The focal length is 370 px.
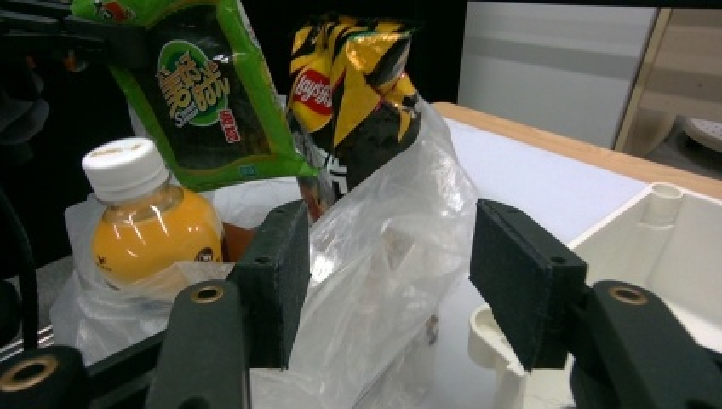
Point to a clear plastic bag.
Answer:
(383, 256)

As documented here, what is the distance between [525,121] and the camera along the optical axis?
153.7 centimetres

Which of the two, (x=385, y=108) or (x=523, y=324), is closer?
(x=523, y=324)

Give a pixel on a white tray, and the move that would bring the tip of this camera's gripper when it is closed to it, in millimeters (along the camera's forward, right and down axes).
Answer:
(673,239), offset (141, 207, 18)

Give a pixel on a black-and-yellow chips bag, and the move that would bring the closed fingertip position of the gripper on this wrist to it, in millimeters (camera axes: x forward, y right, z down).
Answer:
(348, 87), offset (79, -15, -67)

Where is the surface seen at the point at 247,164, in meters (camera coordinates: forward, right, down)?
(0.246, -0.075, -0.026)

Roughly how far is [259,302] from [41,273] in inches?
59.96

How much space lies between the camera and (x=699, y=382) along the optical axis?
4.7 cm

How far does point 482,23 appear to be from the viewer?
1.49 m

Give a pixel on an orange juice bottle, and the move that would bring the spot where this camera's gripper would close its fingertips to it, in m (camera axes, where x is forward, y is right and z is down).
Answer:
[142, 224], offset (0.052, -0.106, 0.002)

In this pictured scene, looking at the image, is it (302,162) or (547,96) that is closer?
(302,162)

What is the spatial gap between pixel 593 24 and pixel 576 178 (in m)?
1.11

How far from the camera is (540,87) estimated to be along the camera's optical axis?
1.43 metres

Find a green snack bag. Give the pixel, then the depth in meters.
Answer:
(205,103), 0.229 meters

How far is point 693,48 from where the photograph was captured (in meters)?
1.07

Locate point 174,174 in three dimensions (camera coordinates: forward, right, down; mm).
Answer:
(259, -131, -21)

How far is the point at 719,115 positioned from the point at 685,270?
1228 mm

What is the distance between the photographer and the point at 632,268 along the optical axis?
10.66 inches

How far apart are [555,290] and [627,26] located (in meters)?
1.46

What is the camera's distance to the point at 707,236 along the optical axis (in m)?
0.24

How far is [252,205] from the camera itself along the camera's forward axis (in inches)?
15.98

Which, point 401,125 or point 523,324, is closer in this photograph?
point 523,324
